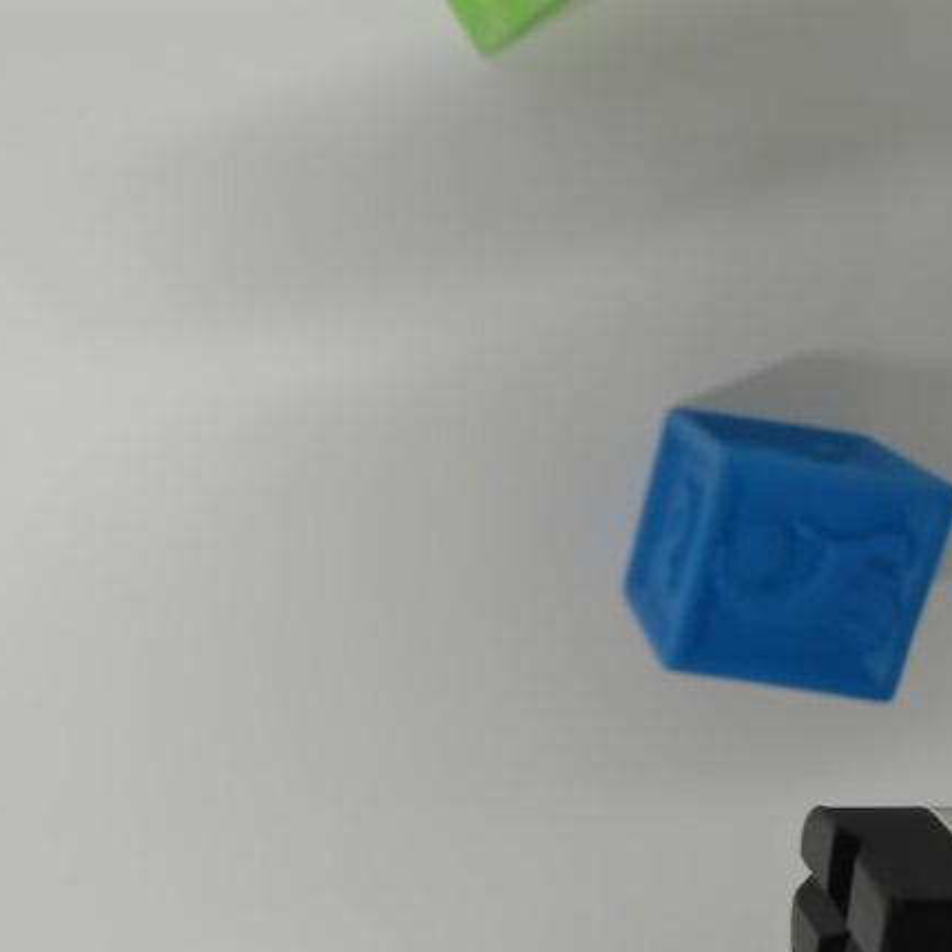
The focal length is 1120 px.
width of the blue cube @ (791, 541)? Round it.
=> Around 7 cm.
Report the depth value at the blue cube @ (791, 541). Round it.
=> Around 25 cm.
